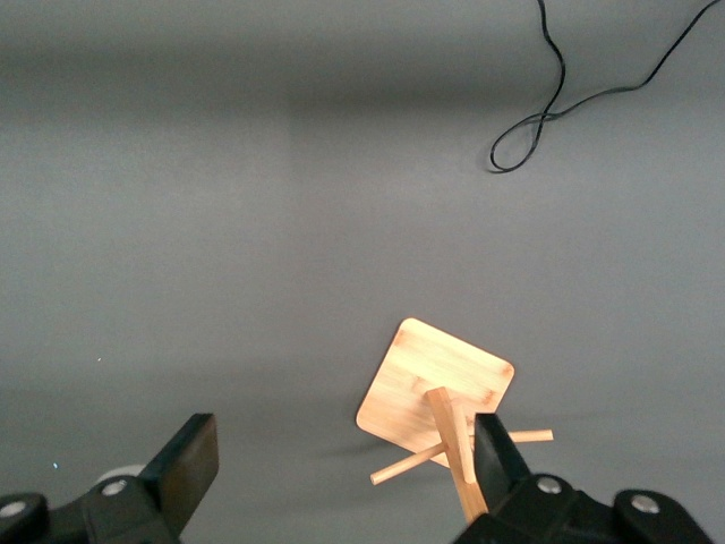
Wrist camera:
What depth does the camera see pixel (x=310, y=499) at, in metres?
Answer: Approximately 0.591 m.
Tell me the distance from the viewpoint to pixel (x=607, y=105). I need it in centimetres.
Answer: I'd estimate 54.7 cm.
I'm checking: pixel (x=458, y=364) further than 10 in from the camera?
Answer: yes
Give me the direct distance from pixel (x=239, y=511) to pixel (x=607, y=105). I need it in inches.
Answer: They're about 28.3 in apart.
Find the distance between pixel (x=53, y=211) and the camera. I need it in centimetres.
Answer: It's about 56.2 cm away.
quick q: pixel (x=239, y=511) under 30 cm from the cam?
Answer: no
